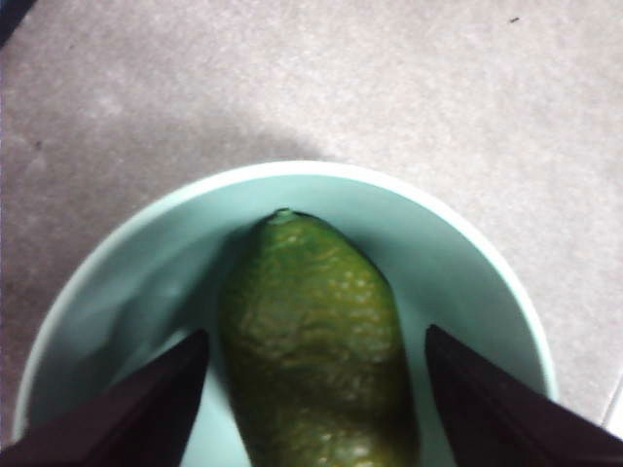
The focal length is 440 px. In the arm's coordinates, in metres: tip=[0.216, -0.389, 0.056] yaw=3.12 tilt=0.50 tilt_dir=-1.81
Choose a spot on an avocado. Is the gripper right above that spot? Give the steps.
Avocado: at (314, 336)
Going straight down, the gripper lands at: (322, 340)
Gap right in the image: about -0.004 m
Gap up in the image: about 0.003 m
Image right, in the arm's axes = (cos(yaw), sin(yaw)) = (cos(3.12), sin(3.12)) = (-1.000, 0.022)
Image up, in the arm's axes = (-sin(yaw), cos(yaw)) = (-0.022, -1.000)
Move = gap right * image right + gap up * image up = -0.004 * (-1.000, 0.022) + 0.003 * (-0.022, -1.000) = (0.004, -0.003) m
Goal = tip + move = (0.216, -0.389) + (0.004, -0.003) = (0.220, -0.392) m
Distance to move = sqrt(0.004^2 + (-0.003)^2) = 0.005 m
Lined up (within 0.02 m)? 0.005 < 0.02, so yes
